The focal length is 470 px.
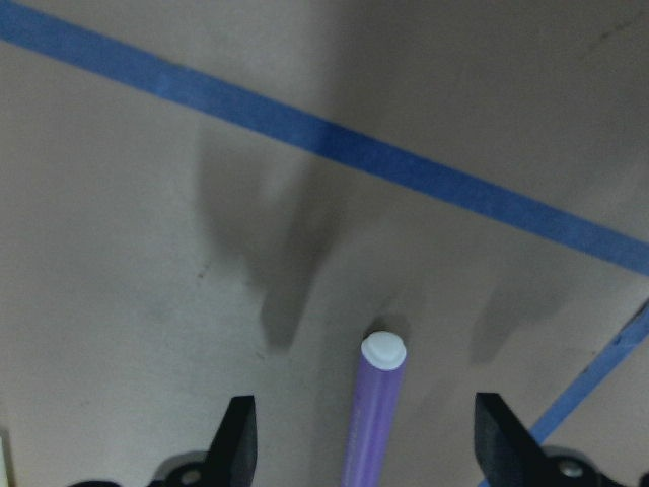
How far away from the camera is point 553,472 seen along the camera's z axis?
10.2 cm

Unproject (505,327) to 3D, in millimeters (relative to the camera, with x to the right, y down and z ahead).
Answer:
(62, 29, 164)

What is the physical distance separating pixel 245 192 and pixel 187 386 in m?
0.085

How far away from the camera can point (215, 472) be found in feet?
0.338

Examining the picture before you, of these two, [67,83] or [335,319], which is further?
[335,319]

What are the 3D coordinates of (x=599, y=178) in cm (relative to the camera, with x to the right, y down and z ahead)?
(7.9, -1.9, 13.6)

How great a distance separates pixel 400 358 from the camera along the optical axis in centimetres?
15.7

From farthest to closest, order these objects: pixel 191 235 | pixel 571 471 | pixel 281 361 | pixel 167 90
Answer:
pixel 281 361
pixel 191 235
pixel 167 90
pixel 571 471

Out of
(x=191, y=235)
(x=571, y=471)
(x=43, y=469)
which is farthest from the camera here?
(x=43, y=469)

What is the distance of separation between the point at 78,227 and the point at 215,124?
2.18 inches

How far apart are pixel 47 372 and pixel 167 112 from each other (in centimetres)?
11.4

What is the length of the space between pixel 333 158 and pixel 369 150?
0.41 inches

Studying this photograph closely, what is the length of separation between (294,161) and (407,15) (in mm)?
47

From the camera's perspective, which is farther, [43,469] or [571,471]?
[43,469]

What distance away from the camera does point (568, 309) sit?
0.527 ft

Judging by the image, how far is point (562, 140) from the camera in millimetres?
130

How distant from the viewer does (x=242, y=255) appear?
14.8cm

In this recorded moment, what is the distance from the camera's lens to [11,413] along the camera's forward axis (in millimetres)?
185

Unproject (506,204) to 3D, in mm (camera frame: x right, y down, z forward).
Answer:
(53, -12, 140)

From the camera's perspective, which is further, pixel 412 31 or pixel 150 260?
pixel 150 260

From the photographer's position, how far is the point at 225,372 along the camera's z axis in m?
0.174

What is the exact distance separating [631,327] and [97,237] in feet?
0.595

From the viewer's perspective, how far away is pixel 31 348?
0.168m
